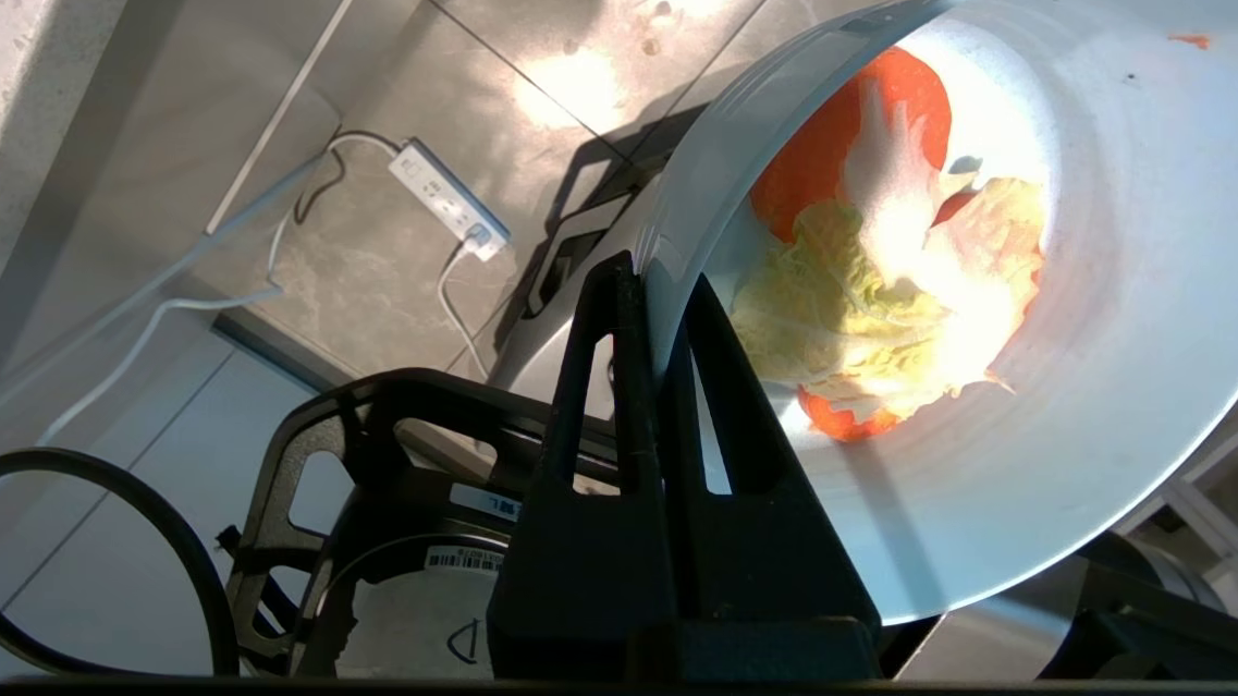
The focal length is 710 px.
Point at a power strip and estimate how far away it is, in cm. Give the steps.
Position in the image: (420, 171)
Endpoints: (400, 151), (499, 250)
Apparent size = sqrt((499 - 400)**2 + (250 - 151)**2) = 140 px
True size ~ 20.9 cm
Depth = focal length * true size / apparent size = 710 * 20.9 / 140 = 106.0 cm
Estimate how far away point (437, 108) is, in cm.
103.7
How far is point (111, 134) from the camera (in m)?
0.353
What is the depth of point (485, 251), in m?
1.114
